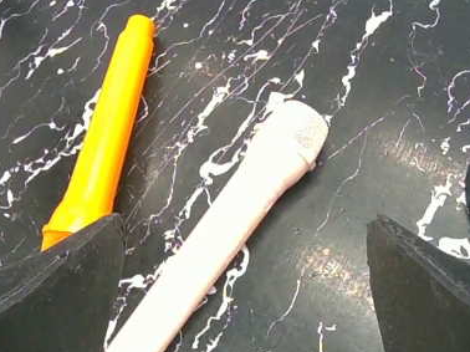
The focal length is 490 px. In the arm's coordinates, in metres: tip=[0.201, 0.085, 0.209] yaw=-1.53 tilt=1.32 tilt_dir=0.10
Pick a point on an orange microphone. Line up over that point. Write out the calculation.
Orange microphone: pixel (88, 200)
Going straight down, the gripper lands at: (306, 318)
Error right in the picture ≈ -0.149 m
Error up in the picture ≈ 0.079 m
Picture right, in the arm's axes = (cos(yaw), sin(yaw)) = (cos(-1.53), sin(-1.53)) = (0.041, -0.999)
Picture up, in the arm's axes = (-sin(yaw), cos(yaw)) = (0.999, 0.041)
Move = error right × picture right + error up × picture up = -0.149 × (0.041, -0.999) + 0.079 × (0.999, 0.041) = (0.073, 0.152) m
New position = tip + move = (0.201, 0.085) + (0.073, 0.152) = (0.274, 0.237) m
Distance to move = √(0.073² + 0.152²) = 0.169 m
Lined up before the move (within 0.02 m)? 0.169 ≥ 0.02, so no
